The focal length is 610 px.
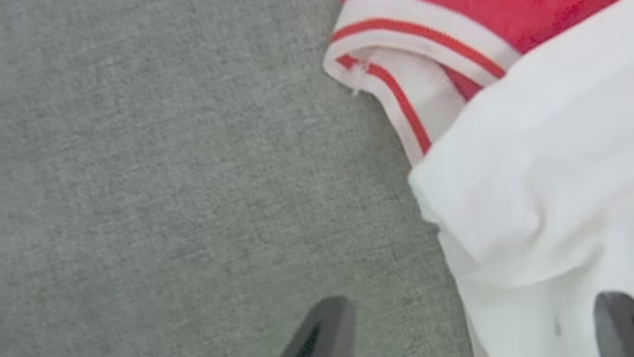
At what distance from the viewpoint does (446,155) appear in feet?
0.51

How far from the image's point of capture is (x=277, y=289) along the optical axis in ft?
0.63

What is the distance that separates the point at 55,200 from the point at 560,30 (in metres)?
0.16

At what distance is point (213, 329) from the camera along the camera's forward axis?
0.19 meters

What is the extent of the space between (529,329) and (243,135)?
108mm

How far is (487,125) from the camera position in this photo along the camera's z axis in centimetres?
15.7

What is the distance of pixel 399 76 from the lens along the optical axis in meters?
0.18

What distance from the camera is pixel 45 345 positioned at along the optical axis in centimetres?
20.3

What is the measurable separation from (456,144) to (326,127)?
5.7cm

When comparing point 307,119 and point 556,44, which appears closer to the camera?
point 556,44

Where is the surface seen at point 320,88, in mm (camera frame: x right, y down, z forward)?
(2, -29, 205)

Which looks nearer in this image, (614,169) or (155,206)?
(614,169)

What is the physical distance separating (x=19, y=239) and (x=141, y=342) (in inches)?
2.01

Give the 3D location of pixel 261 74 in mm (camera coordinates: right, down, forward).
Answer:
(-16, -33, 209)

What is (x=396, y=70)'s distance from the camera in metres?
0.18

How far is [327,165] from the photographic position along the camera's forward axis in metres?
0.20

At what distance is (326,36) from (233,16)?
0.03 metres

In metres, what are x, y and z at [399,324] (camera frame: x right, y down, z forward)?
(0.024, 0.044, 0.183)

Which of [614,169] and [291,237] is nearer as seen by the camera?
[614,169]

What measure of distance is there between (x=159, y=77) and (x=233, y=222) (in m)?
0.05

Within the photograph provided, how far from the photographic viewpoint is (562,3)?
0.17 metres
